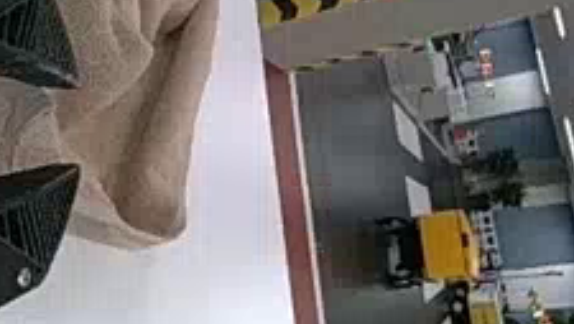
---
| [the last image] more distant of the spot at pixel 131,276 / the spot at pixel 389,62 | the spot at pixel 389,62 |
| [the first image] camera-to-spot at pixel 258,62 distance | 0.625 m |
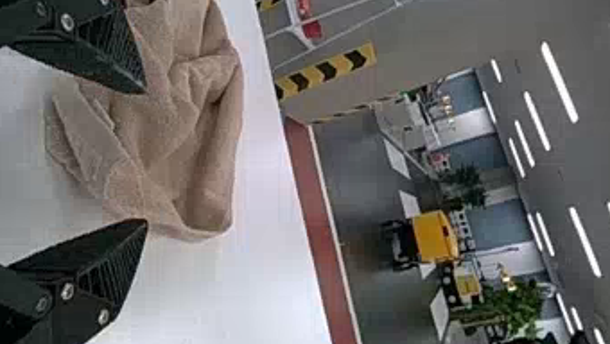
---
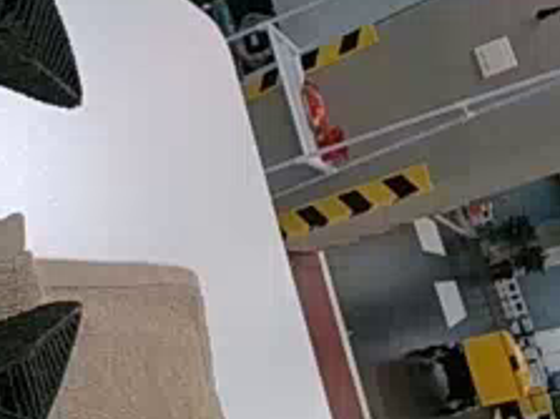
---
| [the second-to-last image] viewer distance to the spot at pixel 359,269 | 3.609 m |
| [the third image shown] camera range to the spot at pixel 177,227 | 0.390 m |
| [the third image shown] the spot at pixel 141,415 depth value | 0.295 m |
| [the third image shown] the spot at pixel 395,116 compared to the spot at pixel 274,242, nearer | the spot at pixel 274,242 |
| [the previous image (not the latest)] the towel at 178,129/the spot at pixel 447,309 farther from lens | the spot at pixel 447,309 |
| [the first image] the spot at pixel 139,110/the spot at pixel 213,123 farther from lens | the spot at pixel 213,123 |
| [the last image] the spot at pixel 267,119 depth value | 2.339 m |
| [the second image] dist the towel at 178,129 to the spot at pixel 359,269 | 3.474 m |
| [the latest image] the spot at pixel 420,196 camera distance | 2.210 m |
